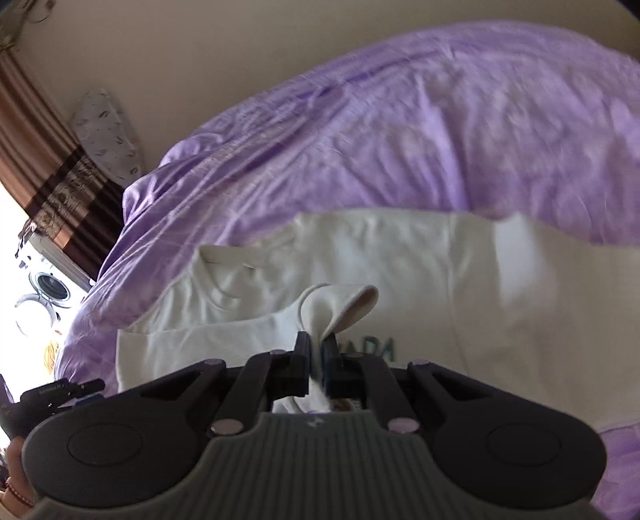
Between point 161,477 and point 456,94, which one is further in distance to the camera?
point 456,94

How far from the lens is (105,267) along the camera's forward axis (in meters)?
0.600

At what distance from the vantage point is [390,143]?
0.406 metres

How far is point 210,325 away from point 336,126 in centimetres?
41.6

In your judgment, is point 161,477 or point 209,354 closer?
point 161,477

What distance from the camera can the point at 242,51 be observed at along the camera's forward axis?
124.4 centimetres

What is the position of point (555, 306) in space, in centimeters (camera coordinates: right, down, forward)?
(18.6, 2.8, 17.7)

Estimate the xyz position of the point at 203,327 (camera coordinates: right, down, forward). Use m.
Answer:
(-0.140, 0.071, 0.352)

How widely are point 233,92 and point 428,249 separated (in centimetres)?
160.5

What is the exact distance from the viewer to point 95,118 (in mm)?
1274

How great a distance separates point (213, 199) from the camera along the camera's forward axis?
523 millimetres

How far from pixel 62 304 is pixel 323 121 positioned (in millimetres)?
2334

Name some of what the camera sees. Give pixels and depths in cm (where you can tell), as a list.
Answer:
- beige wall (200,60): 126.0 cm
- purple bedcover (400,132): 41.6 cm
- striped brown curtain (44,160)
- patterned padded board (106,136): 137.0 cm
- white T-shirt (420,280): 26.6 cm
- washing machine (50,286)

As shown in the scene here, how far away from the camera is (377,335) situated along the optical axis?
260 mm

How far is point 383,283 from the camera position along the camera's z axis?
283 millimetres

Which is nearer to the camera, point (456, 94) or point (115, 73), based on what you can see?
point (456, 94)

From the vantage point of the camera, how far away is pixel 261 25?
1.140 m

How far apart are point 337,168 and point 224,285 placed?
0.230 metres
